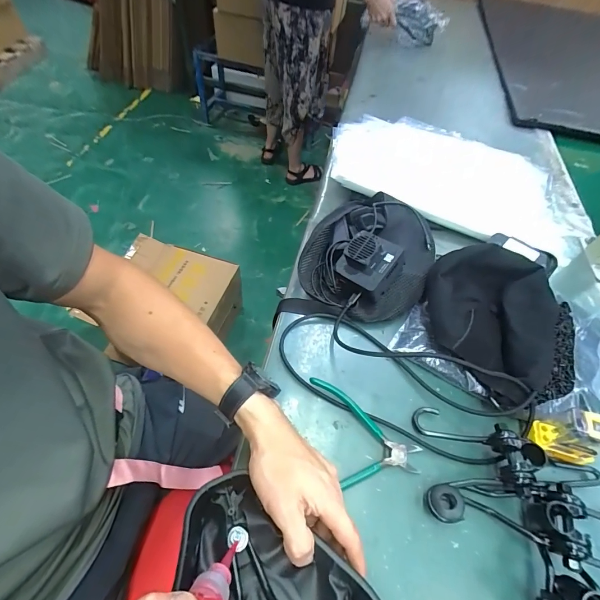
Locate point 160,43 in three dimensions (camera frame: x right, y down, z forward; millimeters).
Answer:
(-768, -1414, 1827)

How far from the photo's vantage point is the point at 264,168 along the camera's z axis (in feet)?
5.972

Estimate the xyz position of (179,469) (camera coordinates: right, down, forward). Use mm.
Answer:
(-187, 261, 513)

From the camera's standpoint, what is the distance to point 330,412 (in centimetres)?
40.7

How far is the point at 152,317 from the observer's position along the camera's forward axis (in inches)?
13.59

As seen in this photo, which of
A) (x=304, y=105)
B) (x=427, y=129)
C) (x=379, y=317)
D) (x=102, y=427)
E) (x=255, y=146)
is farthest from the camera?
(x=255, y=146)

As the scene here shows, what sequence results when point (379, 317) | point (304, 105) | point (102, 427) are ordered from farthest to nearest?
point (304, 105)
point (379, 317)
point (102, 427)

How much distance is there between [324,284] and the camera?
1.688 feet

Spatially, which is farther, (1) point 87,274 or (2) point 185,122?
(2) point 185,122

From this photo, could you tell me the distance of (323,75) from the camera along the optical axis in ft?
4.425

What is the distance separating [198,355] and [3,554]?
0.794 ft

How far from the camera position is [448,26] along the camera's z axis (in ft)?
3.819

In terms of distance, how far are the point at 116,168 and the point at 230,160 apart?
592 millimetres

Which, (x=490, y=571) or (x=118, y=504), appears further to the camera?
(x=118, y=504)

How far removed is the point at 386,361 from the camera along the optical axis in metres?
0.452

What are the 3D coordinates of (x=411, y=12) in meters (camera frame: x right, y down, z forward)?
(0.362, -0.936, 1.078)

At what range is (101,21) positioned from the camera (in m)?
1.933

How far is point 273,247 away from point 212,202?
0.437 meters

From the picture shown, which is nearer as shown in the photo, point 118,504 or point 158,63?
point 118,504

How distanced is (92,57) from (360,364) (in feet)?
9.005

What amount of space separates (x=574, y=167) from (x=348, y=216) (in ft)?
2.187

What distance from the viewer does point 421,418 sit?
411 millimetres

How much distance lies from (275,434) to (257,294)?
3.618 ft
